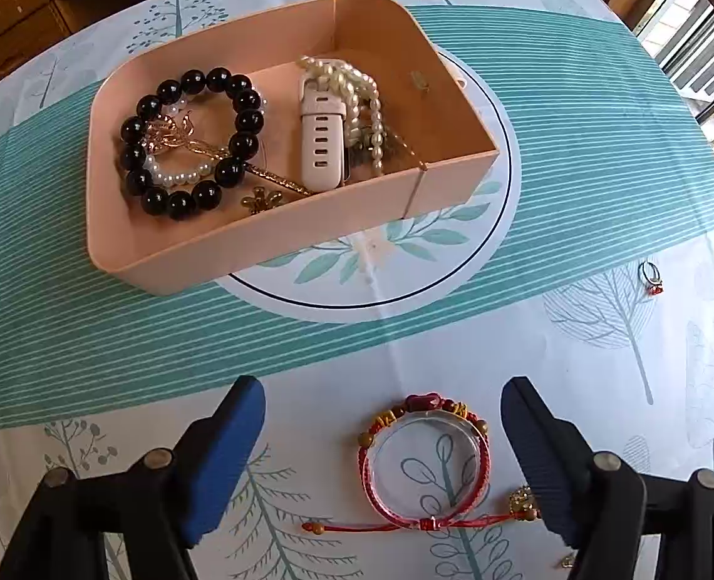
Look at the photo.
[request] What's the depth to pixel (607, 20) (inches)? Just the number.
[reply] 10.1
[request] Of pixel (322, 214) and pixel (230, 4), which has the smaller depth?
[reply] pixel (322, 214)
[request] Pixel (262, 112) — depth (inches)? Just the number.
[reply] 7.6
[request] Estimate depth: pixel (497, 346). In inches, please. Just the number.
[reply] 6.9
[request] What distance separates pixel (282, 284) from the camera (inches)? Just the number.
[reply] 7.1
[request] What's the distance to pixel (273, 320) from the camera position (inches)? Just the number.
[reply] 6.9
